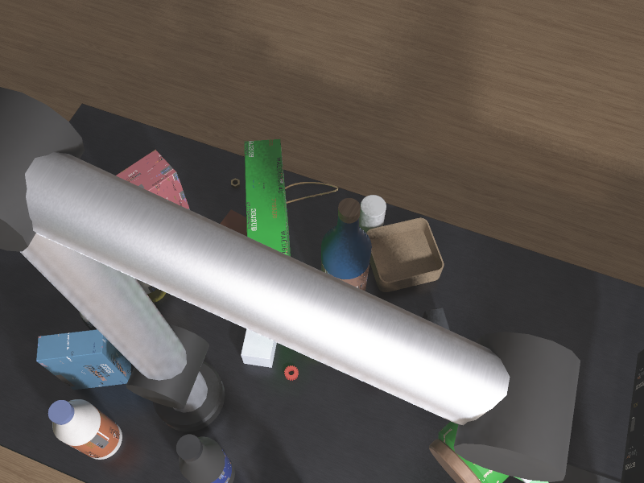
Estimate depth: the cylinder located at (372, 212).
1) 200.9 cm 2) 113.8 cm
2
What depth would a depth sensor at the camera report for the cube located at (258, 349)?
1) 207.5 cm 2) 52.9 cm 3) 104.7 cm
3
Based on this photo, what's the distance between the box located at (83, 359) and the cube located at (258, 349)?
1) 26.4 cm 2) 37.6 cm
1
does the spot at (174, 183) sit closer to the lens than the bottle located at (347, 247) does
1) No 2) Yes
1
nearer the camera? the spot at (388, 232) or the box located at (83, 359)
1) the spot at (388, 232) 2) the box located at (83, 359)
2
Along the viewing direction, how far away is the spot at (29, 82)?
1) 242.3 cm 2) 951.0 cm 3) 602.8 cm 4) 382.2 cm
1
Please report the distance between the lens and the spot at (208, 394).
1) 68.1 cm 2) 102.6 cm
2
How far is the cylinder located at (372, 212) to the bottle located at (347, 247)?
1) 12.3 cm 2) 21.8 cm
2
